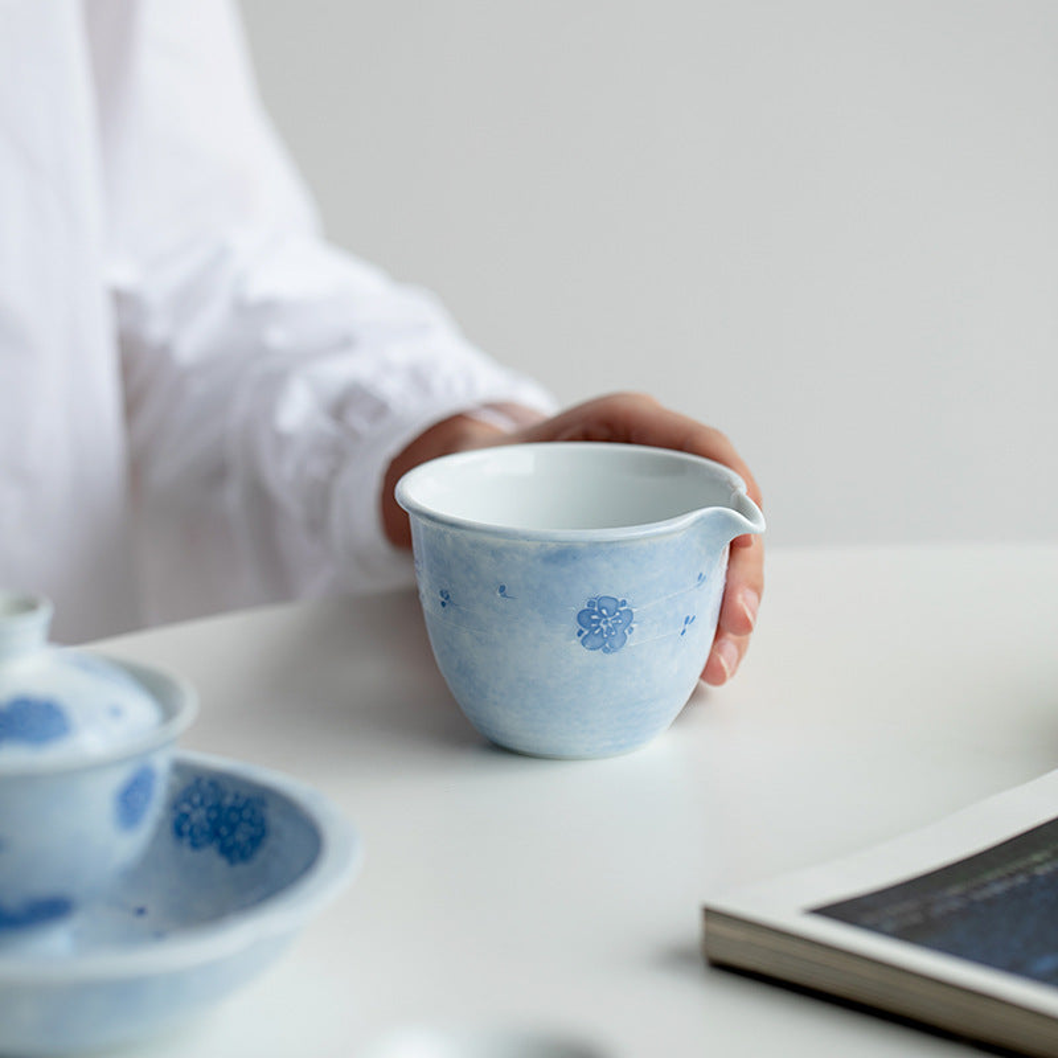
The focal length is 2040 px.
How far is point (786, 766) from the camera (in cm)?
56.9
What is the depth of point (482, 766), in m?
0.572
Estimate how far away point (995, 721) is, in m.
0.601
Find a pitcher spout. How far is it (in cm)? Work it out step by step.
Pixel: (735, 516)
Opposite edges: (701, 513), (763, 517)
Size in pixels = sqrt((763 - 701)^2 + (517 - 513)^2) = 62 px
Actual size: about 1.7 cm
Distance = focal length * actual size / size in pixels = 2040 * 1.7 / 62 = 55.9 cm
